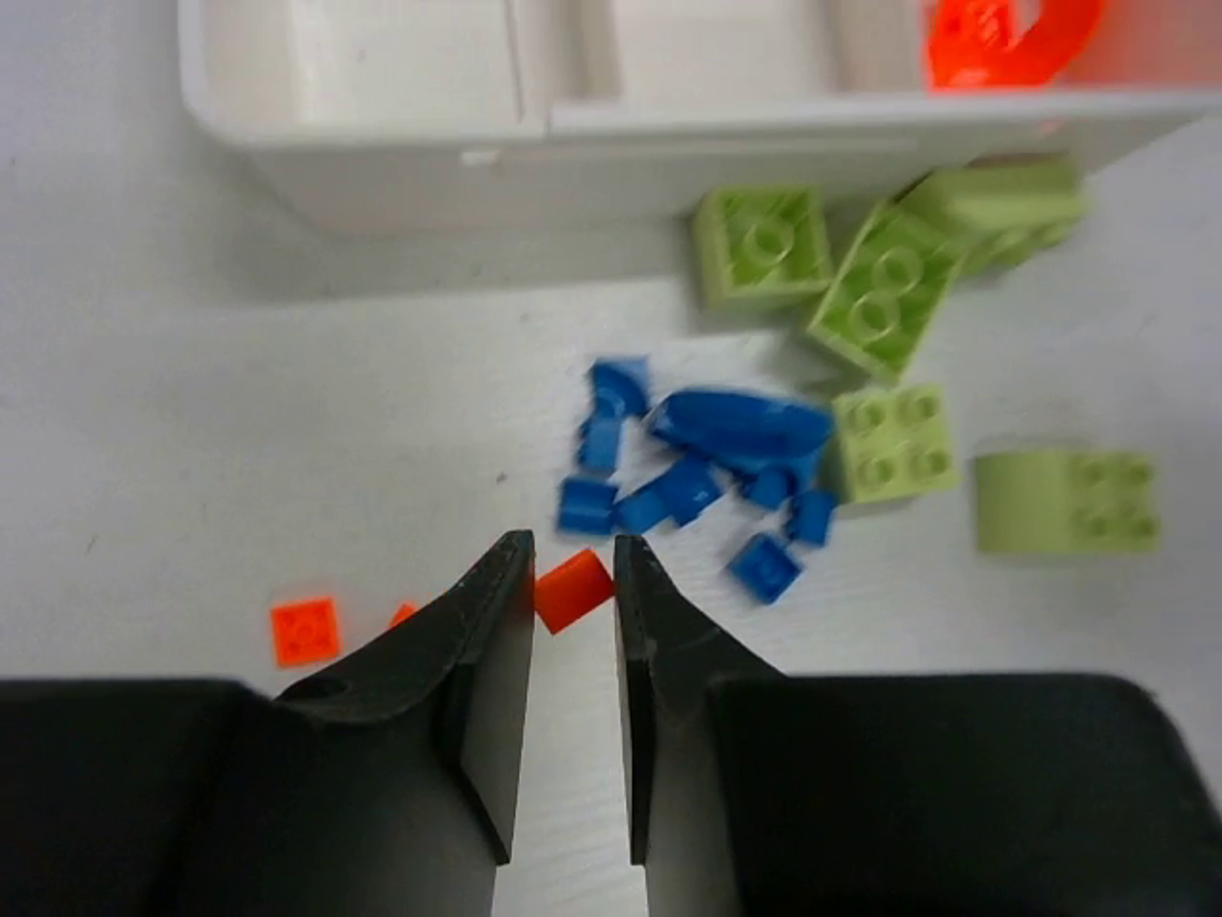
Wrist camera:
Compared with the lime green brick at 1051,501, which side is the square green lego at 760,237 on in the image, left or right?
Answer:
left
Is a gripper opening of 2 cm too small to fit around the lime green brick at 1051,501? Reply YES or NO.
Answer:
YES
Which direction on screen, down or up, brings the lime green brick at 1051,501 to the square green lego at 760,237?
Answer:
up
